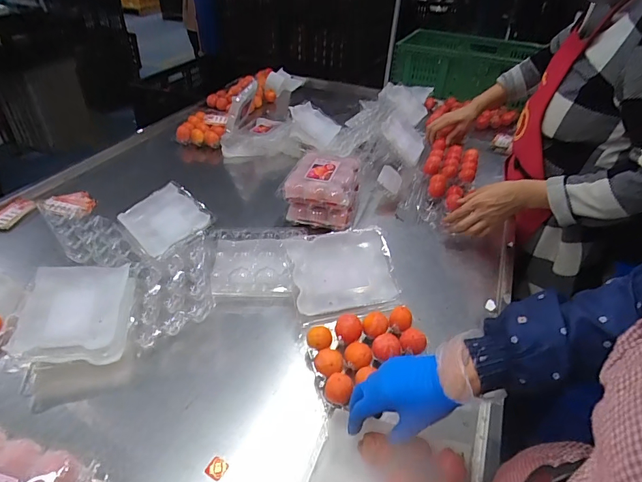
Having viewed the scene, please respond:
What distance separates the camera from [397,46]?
1.54 m

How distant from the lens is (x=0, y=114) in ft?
6.98

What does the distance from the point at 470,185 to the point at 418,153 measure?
18.7 centimetres

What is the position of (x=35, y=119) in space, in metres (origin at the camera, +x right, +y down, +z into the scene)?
(-1.579, -0.673, 2.227)

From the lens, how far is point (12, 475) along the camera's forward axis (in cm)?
39.1

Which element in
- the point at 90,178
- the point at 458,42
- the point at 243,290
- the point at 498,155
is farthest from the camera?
the point at 458,42

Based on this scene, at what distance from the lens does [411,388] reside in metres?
0.45

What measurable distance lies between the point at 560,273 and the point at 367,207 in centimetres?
44.6

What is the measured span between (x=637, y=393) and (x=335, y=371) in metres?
0.41

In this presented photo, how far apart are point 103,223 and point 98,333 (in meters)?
0.28

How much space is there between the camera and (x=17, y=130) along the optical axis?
2.24 meters

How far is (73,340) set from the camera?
592 mm

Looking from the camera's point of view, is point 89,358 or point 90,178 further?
point 90,178

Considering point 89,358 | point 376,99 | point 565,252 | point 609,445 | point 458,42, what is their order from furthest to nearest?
point 458,42
point 376,99
point 565,252
point 89,358
point 609,445

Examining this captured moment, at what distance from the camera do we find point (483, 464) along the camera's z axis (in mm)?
509

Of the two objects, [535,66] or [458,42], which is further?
[458,42]

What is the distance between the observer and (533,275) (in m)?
0.91

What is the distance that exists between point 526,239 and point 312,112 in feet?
2.20

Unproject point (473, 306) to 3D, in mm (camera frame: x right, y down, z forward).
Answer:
(282, 121, 740)

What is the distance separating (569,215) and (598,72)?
0.810 ft

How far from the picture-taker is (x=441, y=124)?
45.07 inches

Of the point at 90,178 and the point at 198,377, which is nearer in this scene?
the point at 198,377

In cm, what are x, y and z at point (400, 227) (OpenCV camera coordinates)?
(18.3, -3.1, 92.2)
